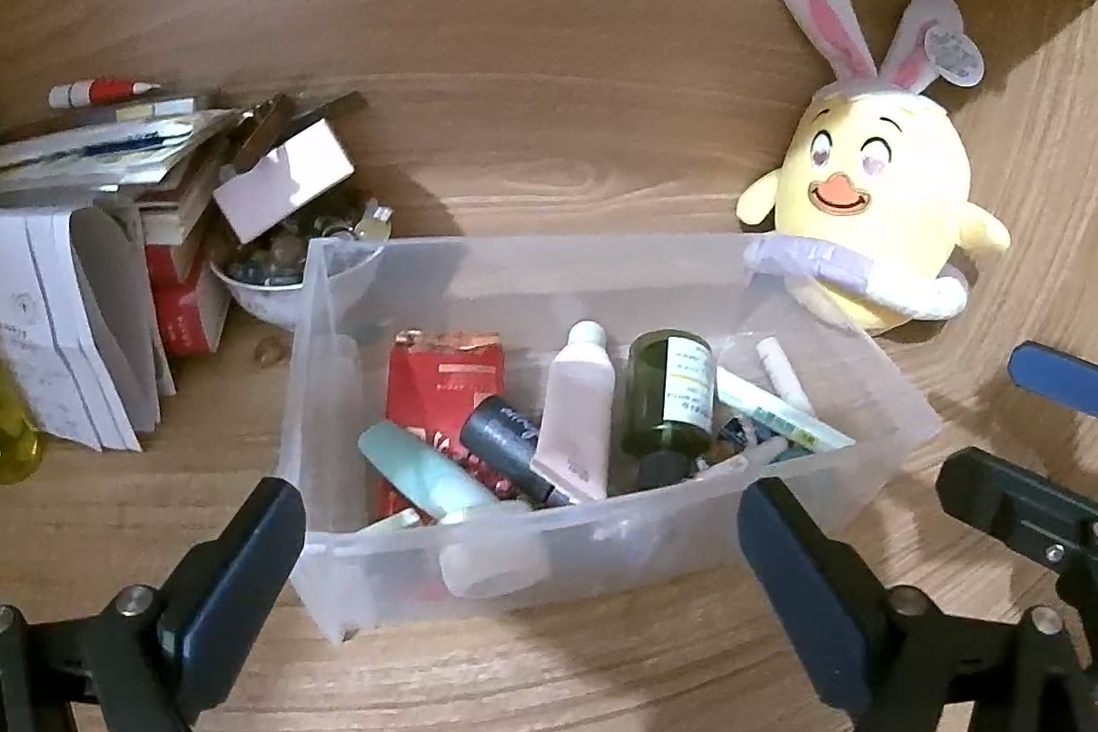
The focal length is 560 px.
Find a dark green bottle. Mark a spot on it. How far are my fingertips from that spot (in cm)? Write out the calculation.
Where the fingertips would meet: pixel (520, 475), depth ≈ 13.1 cm
Dark green bottle: pixel (670, 362), depth ≈ 24.2 cm
Forward = object depth - fingertip depth = 24.2 - 13.1 = 11.1 cm
Right of the fingertips ≈ 6.7 cm
Down from the fingertips ≈ -2.0 cm
Total distance = sqrt(forward^2 + right^2 + down^2) = sqrt(11.1^2 + 6.7^2 + (-2.0)^2) = 13.1 cm
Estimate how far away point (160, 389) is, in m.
0.258
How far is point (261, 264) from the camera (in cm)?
26.9
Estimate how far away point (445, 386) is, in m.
0.252
